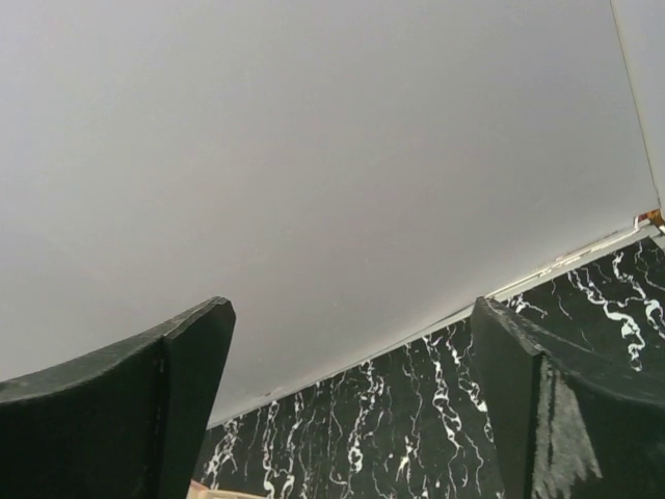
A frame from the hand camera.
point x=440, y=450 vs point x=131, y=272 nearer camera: Point x=440, y=450
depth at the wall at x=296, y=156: 63.7 cm
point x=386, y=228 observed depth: 70.0 cm
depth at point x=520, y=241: 71.0 cm
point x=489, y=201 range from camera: 66.9 cm
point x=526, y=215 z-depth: 68.2 cm
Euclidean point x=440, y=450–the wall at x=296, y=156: 45.7 cm
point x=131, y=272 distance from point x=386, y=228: 41.8 cm
